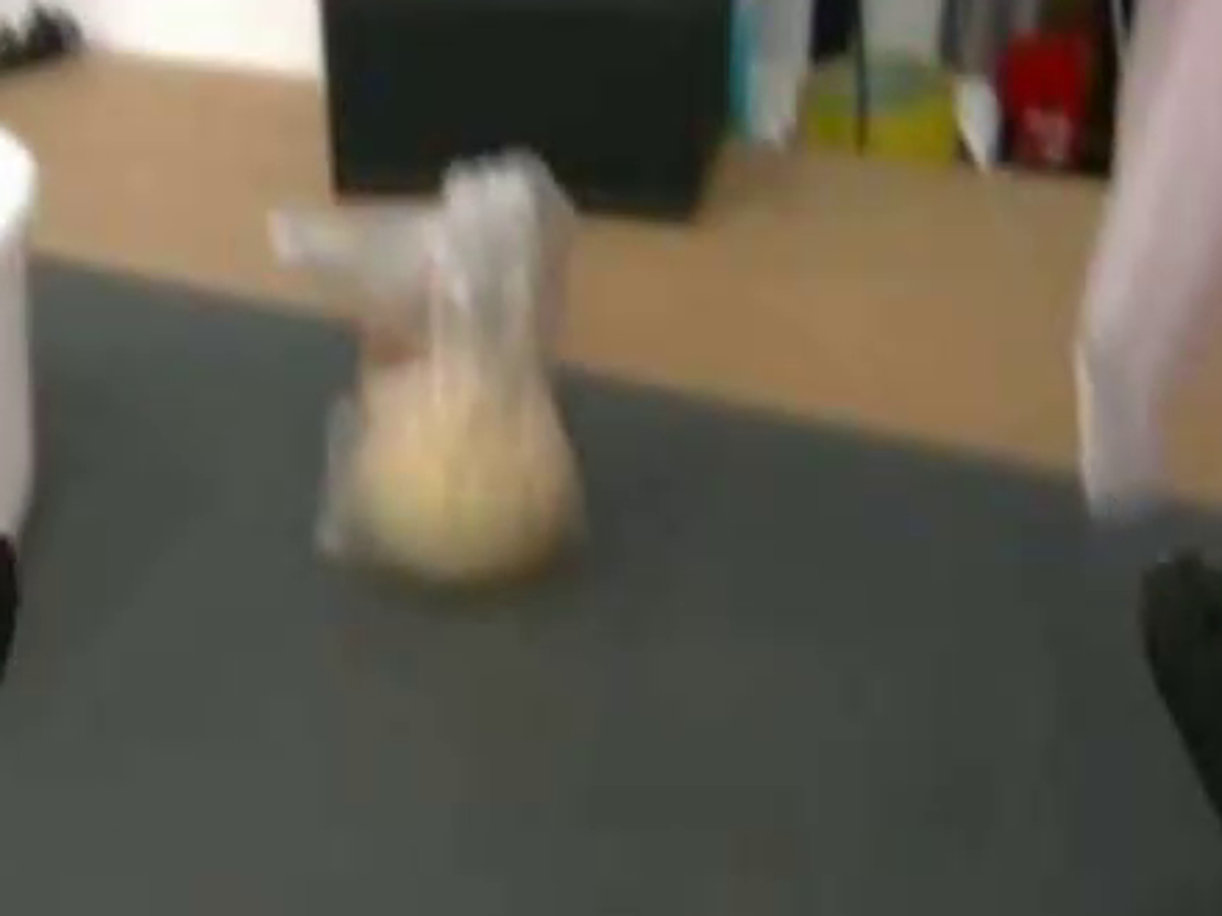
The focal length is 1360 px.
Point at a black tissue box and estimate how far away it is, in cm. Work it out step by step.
Pixel: (577, 59)
Edge pixels: (324, 50), (727, 68)
Size in the image = sqrt((727 - 324)**2 + (68 - 50)**2) = 403 px
Actual size ~ 20.1 cm
Distance = focal length * actual size / size in the image = 1360 * 20.1 / 403 = 67.8 cm
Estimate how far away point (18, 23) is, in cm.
96.8
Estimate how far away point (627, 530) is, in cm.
47.8
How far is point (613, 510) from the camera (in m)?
0.49
